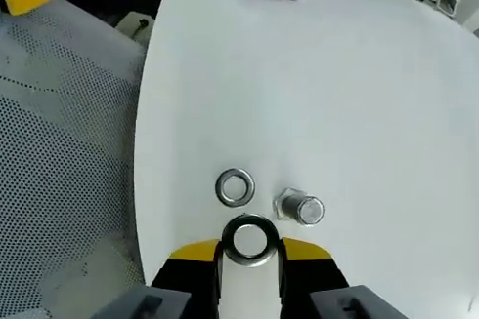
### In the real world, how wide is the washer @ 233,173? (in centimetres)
3.7 centimetres

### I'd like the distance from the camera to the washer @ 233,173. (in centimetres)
19.1 centimetres

